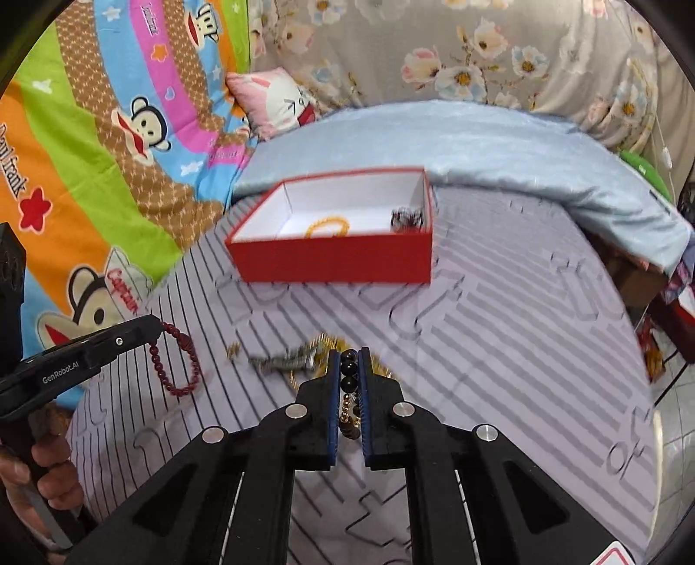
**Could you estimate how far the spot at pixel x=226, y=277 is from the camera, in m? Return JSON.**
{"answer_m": 0.344}

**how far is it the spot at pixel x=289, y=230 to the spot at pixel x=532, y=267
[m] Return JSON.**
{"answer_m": 0.342}

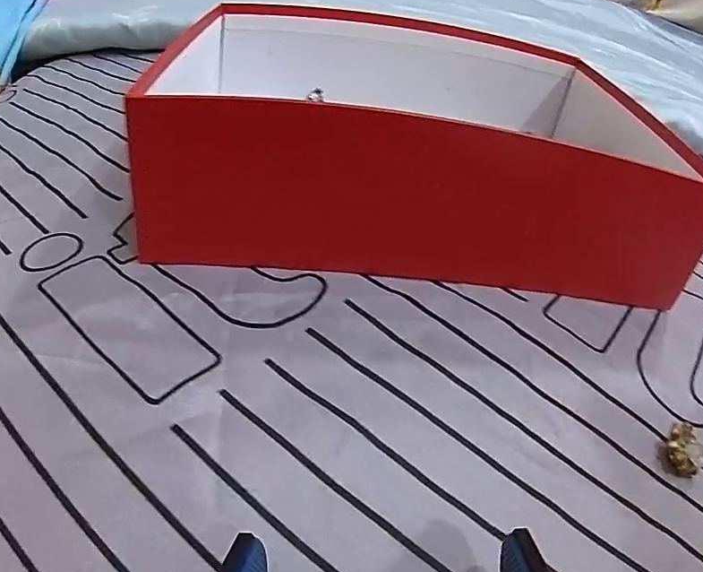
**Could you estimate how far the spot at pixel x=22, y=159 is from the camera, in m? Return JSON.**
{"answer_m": 0.252}

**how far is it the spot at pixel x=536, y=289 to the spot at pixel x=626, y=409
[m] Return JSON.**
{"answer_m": 0.061}

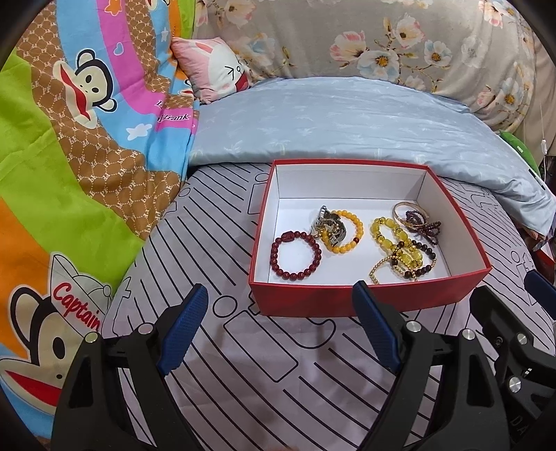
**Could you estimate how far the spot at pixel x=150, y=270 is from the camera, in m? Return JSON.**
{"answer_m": 0.235}

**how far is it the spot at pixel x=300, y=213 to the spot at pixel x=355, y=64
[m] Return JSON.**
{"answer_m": 0.983}

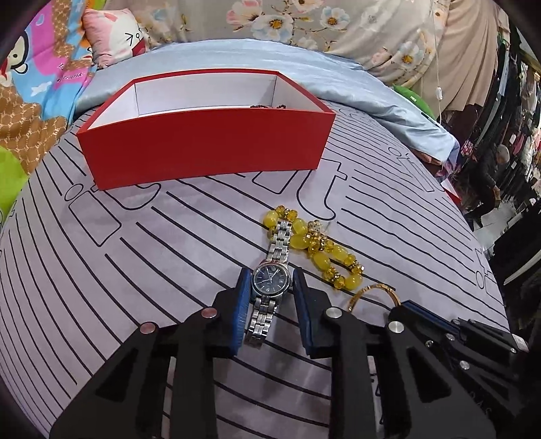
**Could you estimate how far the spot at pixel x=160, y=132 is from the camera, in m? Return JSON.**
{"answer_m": 0.132}

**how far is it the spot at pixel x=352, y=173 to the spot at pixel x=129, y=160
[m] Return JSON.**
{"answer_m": 0.226}

